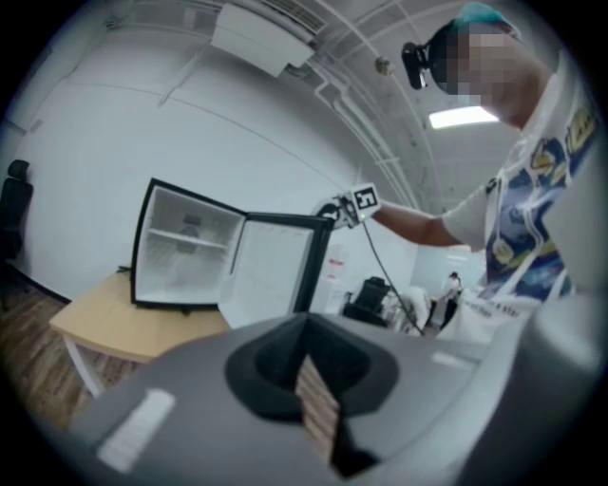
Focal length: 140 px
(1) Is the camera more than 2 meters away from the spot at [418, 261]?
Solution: yes
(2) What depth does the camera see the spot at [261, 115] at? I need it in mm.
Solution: 1223 millimeters.
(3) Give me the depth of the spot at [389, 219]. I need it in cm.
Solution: Approximately 42.5 centimeters.
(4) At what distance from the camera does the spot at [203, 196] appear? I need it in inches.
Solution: It's 18.2 inches away.
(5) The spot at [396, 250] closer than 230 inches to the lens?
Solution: yes
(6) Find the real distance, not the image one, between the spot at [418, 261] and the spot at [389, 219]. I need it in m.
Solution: It comes to 4.598 meters.
